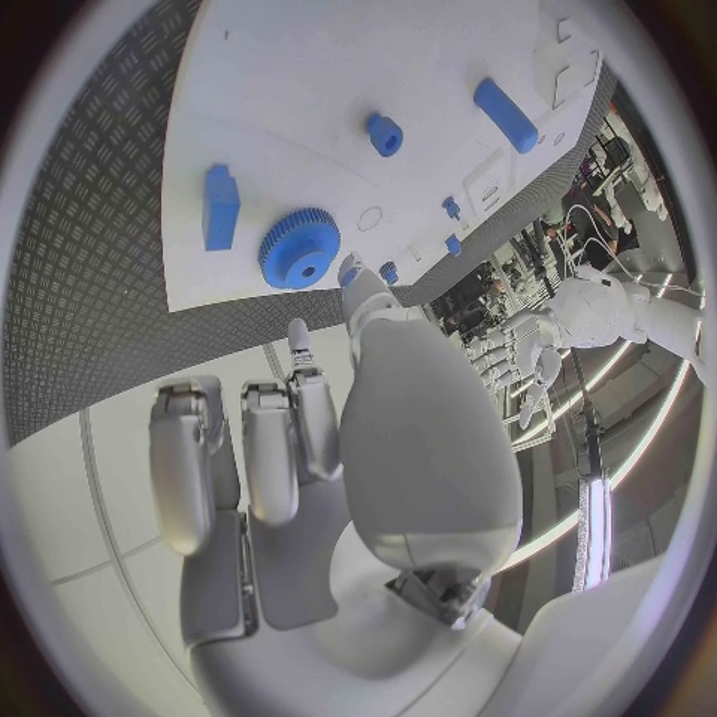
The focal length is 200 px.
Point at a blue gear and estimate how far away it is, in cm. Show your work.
Position in the image: (302, 245)
Opposite edges: (267, 282), (330, 218)
Apparent size = sqrt((330 - 267)^2 + (282 - 218)^2) = 90 px
Actual size: about 5.8 cm
Depth = focal length * actual size / apparent size = 200 * 5.8 / 90 = 12.9 cm
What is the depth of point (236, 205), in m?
0.06
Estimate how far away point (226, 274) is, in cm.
12.4
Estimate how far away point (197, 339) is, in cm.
16.6
